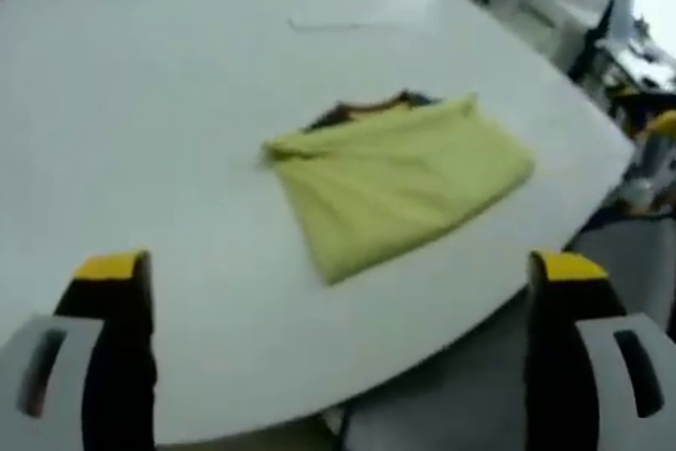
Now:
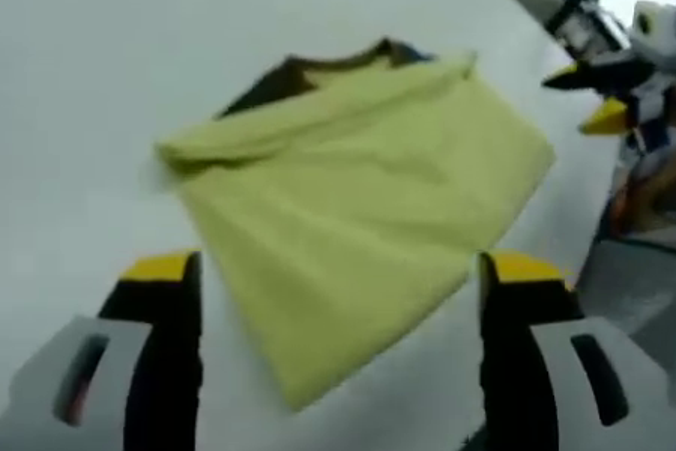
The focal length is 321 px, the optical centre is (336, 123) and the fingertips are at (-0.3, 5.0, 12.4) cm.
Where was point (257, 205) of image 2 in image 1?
[321, 178]
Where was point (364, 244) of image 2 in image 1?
[381, 201]
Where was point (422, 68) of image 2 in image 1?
[429, 108]
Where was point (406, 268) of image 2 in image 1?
[407, 217]
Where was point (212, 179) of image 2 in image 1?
[294, 164]
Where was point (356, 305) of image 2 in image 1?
[373, 231]
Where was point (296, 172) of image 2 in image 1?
[342, 162]
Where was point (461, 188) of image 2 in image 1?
[450, 177]
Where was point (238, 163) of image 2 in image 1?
[310, 156]
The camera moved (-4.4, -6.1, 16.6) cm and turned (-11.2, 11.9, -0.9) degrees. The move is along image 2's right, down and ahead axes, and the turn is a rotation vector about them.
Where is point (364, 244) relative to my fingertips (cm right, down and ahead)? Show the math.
Match in image 1: (381, 201)
Lens distortion: small
Without the rotation = (381, 201) rotated by (11.2, -11.9, 0.9) degrees = (313, 136)
Disparity in y = 136 - 244 = -108 px
Pixels from centre = 136 - 123 = 13 px
Depth = (focal length * move down - pixels from centre * move ahead) / disparity = (321 * (-6.1) - 13 * 16.6) / (-108) = (-1958.1 - 215.8) / (-108) = -2173.9 / (-108) = 20.1 cm
Right of the camera ~ 1.9 cm
Down from the camera ~ 8.0 cm
Offset = (right, down, depth) - fingertips = (1.9, 8.0, 20.1) - (-0.3, 5.0, 12.4) = (2.2, 3.0, 7.7) cm
Between the fingers? no
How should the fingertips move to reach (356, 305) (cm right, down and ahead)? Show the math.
Match in image 1: (373, 231)
Lens distortion: too large to triangulate
Depth by eye ~ 16.8 cm
Right of the camera ~ 1.2 cm
Down from the camera ~ 10.8 cm
Offset = (right, down, depth) - fingertips = (1.2, 10.8, 16.8) - (-0.3, 5.0, 12.4) = (1.5, 5.8, 4.4) cm
Between the fingers? no
